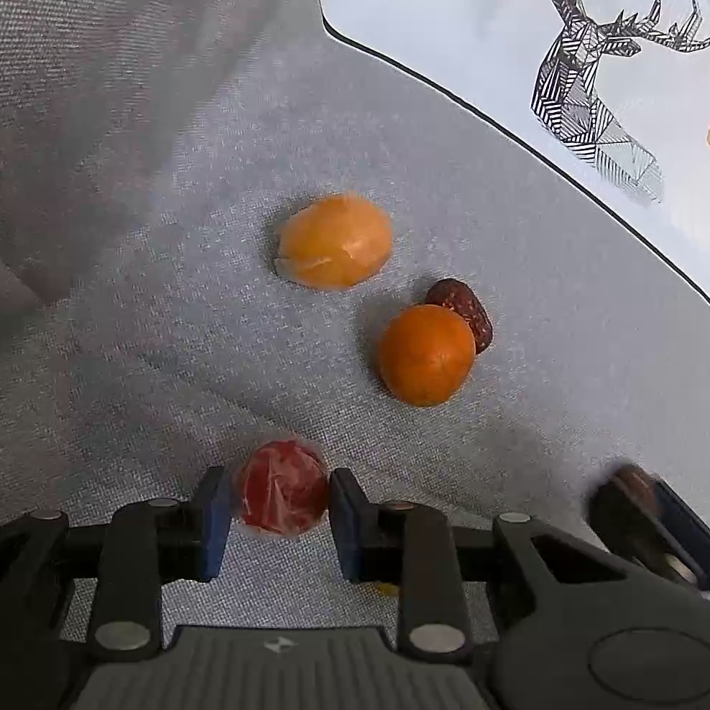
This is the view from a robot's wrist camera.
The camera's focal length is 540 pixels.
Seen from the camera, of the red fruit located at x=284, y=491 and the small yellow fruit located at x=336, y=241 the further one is the small yellow fruit.
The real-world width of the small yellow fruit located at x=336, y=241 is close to 4.1 centimeters.
